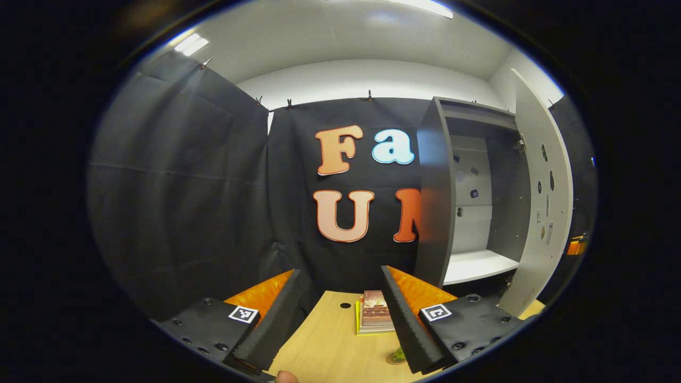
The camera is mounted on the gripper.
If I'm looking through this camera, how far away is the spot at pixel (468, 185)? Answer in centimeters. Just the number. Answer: 62.3
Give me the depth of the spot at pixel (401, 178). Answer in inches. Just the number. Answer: 33.7
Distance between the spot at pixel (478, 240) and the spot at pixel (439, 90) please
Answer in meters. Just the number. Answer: 1.624
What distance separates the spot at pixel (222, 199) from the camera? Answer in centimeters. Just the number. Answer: 59.6
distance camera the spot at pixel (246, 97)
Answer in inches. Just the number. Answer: 28.2
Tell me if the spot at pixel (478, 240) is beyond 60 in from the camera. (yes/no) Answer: No.
